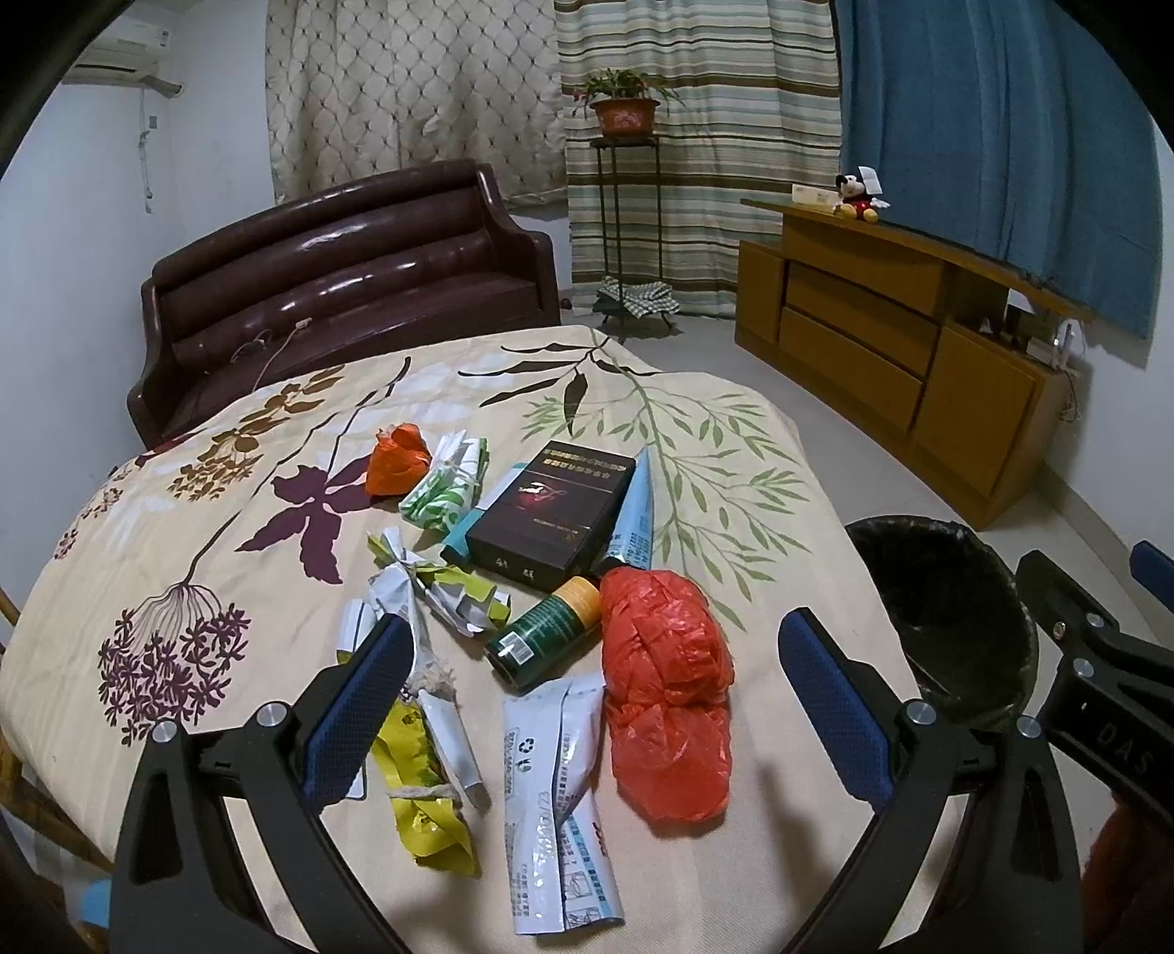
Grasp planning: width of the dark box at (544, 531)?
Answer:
The dark box at (544, 531) has a width of 58 millimeters.
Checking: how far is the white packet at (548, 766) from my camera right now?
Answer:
Along the camera's viewing axis, the white packet at (548, 766) is 123 millimeters out.
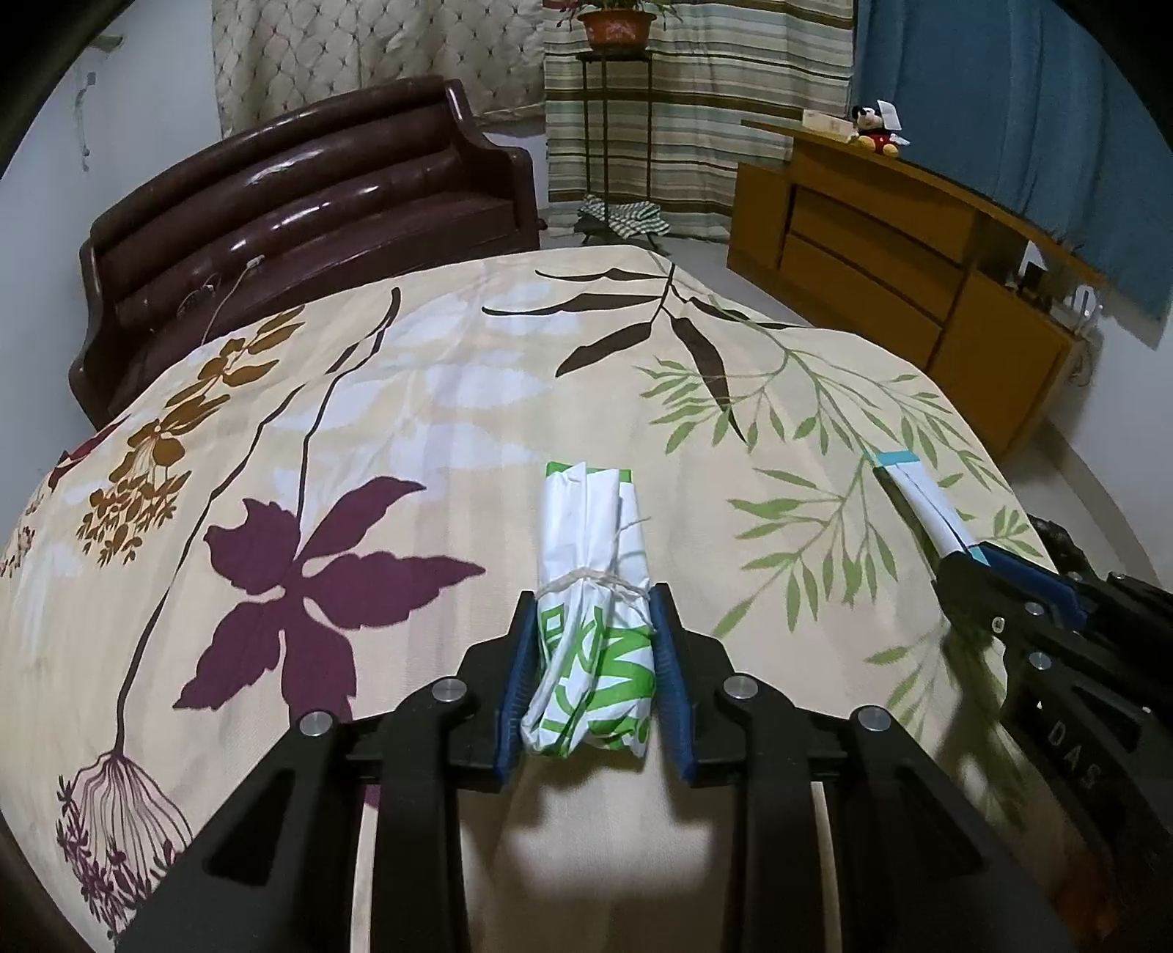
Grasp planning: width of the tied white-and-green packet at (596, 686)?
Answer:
The tied white-and-green packet at (596, 686) has a width of 27 millimeters.
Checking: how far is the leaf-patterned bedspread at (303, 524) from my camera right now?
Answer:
Along the camera's viewing axis, the leaf-patterned bedspread at (303, 524) is 151 millimeters out.
